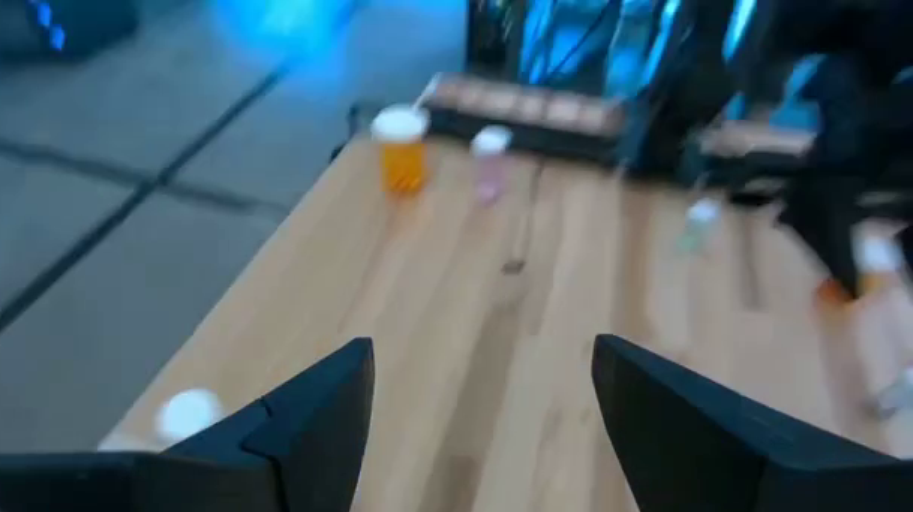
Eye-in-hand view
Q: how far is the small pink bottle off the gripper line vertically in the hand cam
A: Estimate: 2.1 cm up.
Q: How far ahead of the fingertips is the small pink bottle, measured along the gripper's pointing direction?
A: Approx. 32.6 cm.
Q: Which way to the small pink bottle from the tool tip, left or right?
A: From what I can see, right.
